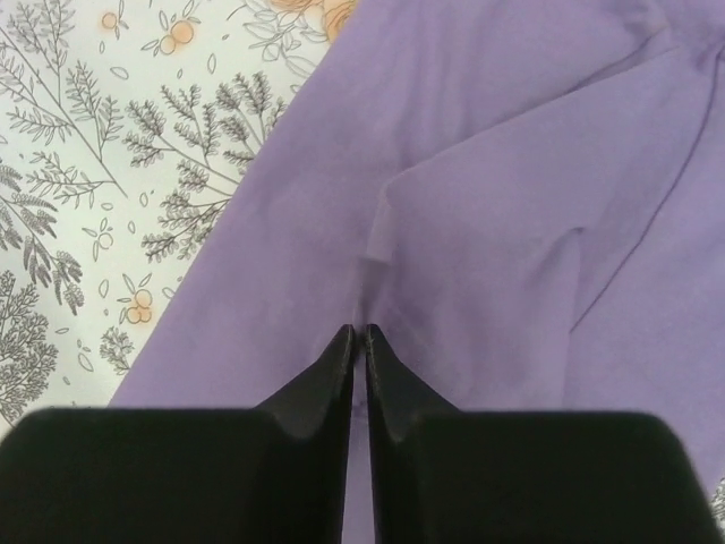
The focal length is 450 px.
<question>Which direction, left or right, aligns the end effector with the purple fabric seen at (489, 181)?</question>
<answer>Right.</answer>
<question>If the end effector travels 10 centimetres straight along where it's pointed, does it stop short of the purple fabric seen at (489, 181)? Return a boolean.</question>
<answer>False</answer>
